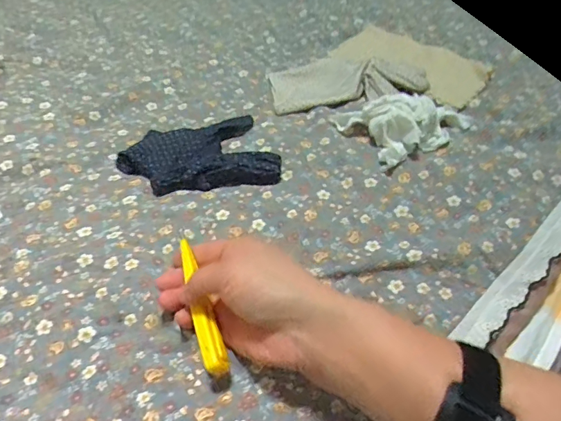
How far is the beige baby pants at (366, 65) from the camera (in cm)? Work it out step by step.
Edges: (268, 79), (492, 70)
Real size parallel to the image plane ≈ 27.1 cm
Size in the image = √((492 − 268)² + (79 − 70)²) = 224 px
Focal length ≈ 450 px
Depth = focal length × real size / size in the image = 450 × 27.1 / 224 = 54.4 cm
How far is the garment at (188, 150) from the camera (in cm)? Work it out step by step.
Edges: (119, 169), (276, 154)
Real size parallel to the image plane ≈ 16.1 cm
Size in the image = √((276 − 119)² + (169 − 154)²) = 158 px
Depth = focal length × real size / size in the image = 450 × 16.1 / 158 = 45.9 cm
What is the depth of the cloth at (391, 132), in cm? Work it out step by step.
Edges: (329, 117), (471, 124)
Real size parallel to the image plane ≈ 14.4 cm
Size in the image = √((471 − 329)² + (124 − 117)²) = 142 px
Depth = focal length × real size / size in the image = 450 × 14.4 / 142 = 45.6 cm
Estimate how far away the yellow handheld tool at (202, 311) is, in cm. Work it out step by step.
Edges: (183, 238), (220, 377)
Real size parallel to the image plane ≈ 10.4 cm
Size in the image = √((220 − 183)² + (377 − 238)²) = 144 px
Depth = focal length × real size / size in the image = 450 × 10.4 / 144 = 32.5 cm
